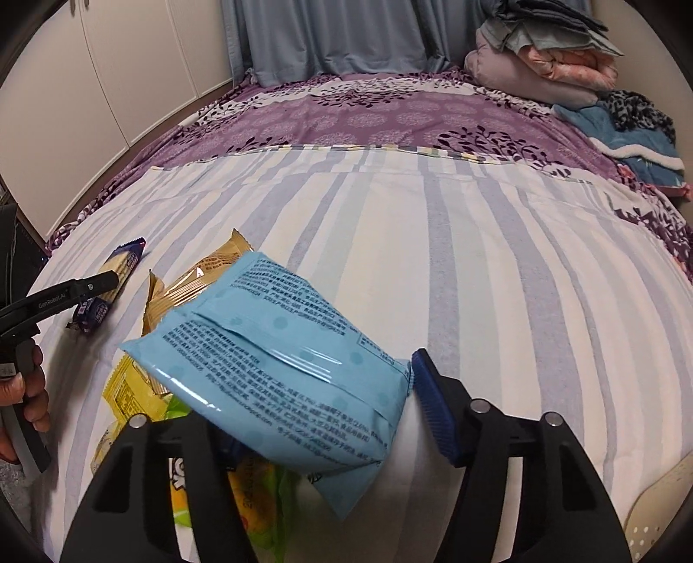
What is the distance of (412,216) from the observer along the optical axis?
0.212 metres

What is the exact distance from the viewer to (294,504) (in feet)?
0.285

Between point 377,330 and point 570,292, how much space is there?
0.143 metres

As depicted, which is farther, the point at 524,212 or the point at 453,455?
the point at 524,212

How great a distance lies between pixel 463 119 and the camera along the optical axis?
53.3cm

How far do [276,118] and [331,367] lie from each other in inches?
31.15

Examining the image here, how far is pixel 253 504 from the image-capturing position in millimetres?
72

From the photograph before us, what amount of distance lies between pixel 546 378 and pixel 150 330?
22.6cm

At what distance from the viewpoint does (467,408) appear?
0.244 feet

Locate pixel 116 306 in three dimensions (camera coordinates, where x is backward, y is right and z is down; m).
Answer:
(-0.187, -0.223, 0.020)

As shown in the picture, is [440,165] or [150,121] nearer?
[440,165]

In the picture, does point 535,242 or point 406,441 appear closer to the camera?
point 406,441

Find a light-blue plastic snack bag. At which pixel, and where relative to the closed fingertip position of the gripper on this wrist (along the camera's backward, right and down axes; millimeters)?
[277,373], offset (50, -23, -9)

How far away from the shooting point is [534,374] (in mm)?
111

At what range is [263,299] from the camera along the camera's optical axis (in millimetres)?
97

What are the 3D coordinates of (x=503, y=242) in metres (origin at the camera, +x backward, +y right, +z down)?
(-0.181, 0.124, -0.034)

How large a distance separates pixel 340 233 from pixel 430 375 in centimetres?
13.7

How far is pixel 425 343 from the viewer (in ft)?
0.445
